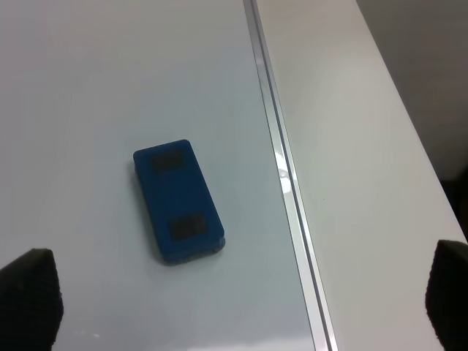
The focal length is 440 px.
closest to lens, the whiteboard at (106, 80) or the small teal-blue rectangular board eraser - The small teal-blue rectangular board eraser.
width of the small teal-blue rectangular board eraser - 5.2 cm.
